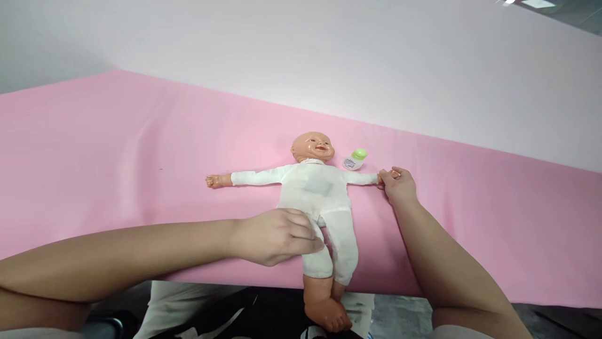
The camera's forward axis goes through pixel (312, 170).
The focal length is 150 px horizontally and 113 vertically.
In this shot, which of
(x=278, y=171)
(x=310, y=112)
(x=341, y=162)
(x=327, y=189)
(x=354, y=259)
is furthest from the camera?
(x=310, y=112)

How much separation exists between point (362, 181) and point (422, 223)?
18.0 cm

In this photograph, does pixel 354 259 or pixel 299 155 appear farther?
pixel 299 155

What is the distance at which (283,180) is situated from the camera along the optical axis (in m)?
0.364

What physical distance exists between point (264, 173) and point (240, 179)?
5.7 centimetres

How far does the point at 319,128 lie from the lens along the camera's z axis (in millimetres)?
626

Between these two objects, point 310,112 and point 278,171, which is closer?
point 278,171

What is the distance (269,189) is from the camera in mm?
359

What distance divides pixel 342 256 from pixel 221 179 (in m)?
0.328

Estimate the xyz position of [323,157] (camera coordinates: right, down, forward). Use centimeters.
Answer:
(2.9, -4.3, 37.6)

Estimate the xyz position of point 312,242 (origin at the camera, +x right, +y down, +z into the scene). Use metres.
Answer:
(0.000, 0.147, 0.226)

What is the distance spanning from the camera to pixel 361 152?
423 mm

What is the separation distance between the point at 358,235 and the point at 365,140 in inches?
19.25

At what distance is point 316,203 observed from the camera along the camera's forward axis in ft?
1.018

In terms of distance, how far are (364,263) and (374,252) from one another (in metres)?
0.036

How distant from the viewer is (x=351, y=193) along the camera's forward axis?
41.9 centimetres

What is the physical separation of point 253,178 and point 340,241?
25.8 centimetres

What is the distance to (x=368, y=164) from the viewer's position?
533mm

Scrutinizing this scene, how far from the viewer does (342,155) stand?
1.758ft

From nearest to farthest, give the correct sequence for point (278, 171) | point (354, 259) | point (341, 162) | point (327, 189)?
point (354, 259) < point (327, 189) < point (278, 171) < point (341, 162)

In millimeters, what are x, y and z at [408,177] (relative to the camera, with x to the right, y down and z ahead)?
(258, 27, 394)

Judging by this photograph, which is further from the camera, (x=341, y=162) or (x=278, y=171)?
(x=341, y=162)

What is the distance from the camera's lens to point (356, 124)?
29.03 inches
